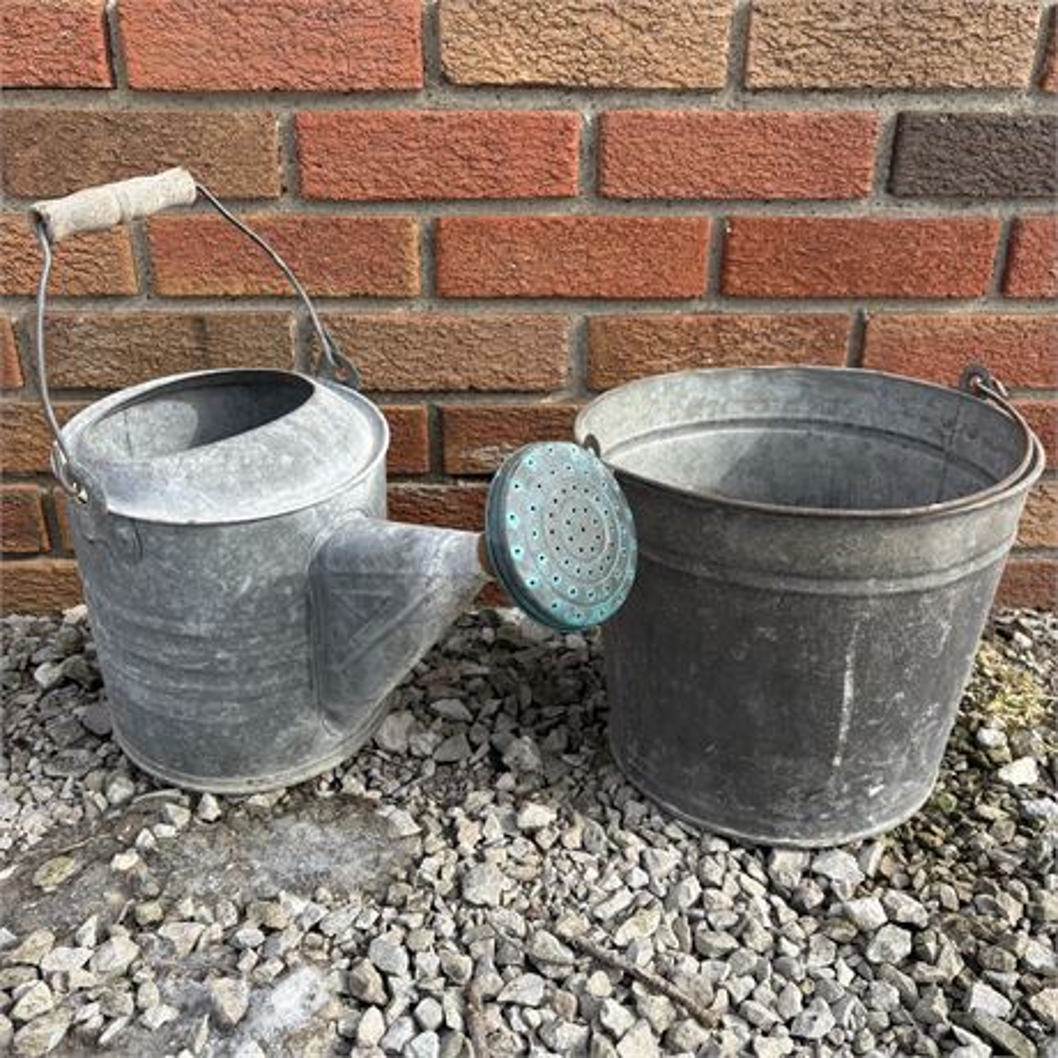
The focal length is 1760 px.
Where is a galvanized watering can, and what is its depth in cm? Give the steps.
Pixel: (286, 548)
Endpoints: (56, 451), (599, 622)
Apparent size = √((599 − 56)² + (622 − 451)²) = 569 px
Actual size ≈ 35.9 cm
Distance from the camera = focal length × actual size / apparent size = 1760 × 35.9 / 569 = 111.0 cm
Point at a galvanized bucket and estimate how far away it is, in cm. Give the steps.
Pixel: (803, 589)
Endpoints: (739, 833), (859, 373)
Apparent size = √((859 − 739)² + (833 − 373)²) = 475 px
Actual size ≈ 30.1 cm
Distance from the camera = focal length × actual size / apparent size = 1760 × 30.1 / 475 = 111.5 cm
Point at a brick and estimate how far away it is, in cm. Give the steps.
Pixel: (438, 155)
Endpoints: (297, 155), (578, 152)
Apparent size = √((578 − 297)² + (155 − 152)²) = 281 px
Actual size ≈ 19.7 cm
Distance from the camera = focal length × actual size / apparent size = 1760 × 19.7 / 281 = 123.4 cm
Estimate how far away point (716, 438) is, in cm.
125.2
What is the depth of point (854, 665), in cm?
107.8
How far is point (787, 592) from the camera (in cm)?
105.3
